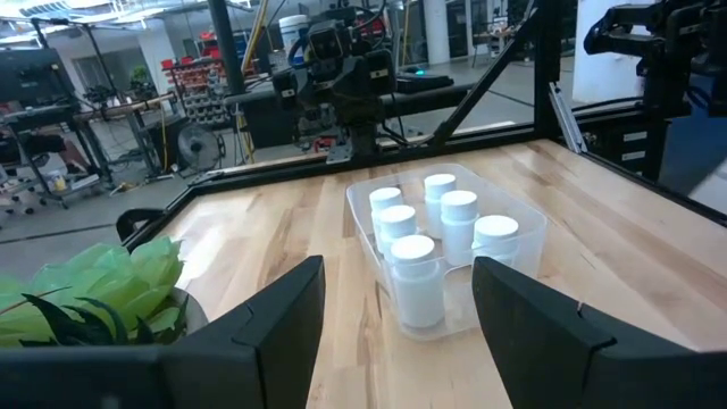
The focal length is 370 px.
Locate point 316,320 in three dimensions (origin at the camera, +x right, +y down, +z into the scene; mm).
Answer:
(-13, 29, 94)

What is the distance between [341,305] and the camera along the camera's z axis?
12.13 inches

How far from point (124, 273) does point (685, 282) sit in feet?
1.144

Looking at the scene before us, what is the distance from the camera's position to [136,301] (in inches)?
5.73

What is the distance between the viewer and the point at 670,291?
0.846ft

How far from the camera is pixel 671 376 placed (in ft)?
0.146

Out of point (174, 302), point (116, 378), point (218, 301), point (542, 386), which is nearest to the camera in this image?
point (116, 378)

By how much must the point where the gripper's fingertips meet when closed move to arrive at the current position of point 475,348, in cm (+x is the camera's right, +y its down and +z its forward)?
(6.4, 7.5, 13.9)

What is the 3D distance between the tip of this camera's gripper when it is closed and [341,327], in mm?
195

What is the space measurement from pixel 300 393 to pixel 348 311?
0.730 feet

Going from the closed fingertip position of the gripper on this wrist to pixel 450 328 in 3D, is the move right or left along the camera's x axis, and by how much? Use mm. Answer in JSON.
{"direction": "right", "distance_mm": 51}

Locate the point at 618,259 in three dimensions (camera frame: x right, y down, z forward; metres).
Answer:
(0.203, 0.041, 0.294)

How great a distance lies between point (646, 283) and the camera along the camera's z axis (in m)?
0.268

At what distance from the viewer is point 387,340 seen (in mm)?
268

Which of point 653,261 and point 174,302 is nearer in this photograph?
point 174,302

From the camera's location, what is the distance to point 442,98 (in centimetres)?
73.3

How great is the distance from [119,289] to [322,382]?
0.151m

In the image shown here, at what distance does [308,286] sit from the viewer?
85 mm

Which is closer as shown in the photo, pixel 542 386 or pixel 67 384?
pixel 67 384

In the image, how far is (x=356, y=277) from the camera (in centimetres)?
33.5

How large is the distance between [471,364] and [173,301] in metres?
0.182

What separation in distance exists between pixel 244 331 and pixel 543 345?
0.056 m

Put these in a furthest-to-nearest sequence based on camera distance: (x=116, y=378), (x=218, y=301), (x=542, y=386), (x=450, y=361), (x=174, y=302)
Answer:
(x=218, y=301), (x=450, y=361), (x=174, y=302), (x=542, y=386), (x=116, y=378)

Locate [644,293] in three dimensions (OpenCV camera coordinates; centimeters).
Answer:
(19.9, 6.1, 26.0)

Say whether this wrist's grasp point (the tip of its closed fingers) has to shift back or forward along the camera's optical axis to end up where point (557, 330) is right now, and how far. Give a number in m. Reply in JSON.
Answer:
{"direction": "back", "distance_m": 0.044}

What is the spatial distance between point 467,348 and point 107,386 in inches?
9.70

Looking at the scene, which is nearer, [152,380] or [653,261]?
[152,380]
